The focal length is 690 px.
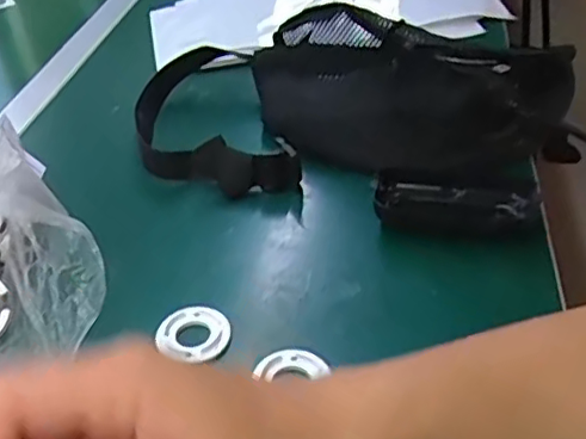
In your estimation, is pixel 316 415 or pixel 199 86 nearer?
pixel 316 415

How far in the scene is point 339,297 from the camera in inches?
17.19

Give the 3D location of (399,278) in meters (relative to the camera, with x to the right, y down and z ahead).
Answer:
(0.070, 0.039, 0.453)

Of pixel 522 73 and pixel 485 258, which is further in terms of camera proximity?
pixel 522 73

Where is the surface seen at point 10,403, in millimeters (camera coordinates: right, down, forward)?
(-84, 55, 203)

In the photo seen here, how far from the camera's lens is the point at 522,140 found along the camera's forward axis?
0.569 m

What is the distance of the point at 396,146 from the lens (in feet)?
1.727

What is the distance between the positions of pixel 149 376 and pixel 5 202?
0.221 metres

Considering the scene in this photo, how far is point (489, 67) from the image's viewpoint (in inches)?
21.62

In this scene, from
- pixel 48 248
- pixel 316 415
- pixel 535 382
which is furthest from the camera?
pixel 48 248

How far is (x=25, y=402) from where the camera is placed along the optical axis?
204mm

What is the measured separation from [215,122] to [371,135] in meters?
0.191

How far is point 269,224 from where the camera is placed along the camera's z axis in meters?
0.523

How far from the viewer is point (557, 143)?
0.569m

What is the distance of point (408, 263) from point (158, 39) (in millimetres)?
488

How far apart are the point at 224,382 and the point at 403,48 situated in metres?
0.382

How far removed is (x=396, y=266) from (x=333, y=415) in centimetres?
22.0

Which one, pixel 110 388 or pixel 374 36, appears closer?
pixel 110 388

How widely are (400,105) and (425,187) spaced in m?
0.066

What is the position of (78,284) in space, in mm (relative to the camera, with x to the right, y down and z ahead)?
(-133, 40, 422)

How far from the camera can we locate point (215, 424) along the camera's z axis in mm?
216

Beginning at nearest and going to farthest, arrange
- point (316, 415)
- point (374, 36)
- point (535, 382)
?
point (316, 415) → point (535, 382) → point (374, 36)

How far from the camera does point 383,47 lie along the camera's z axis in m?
0.555
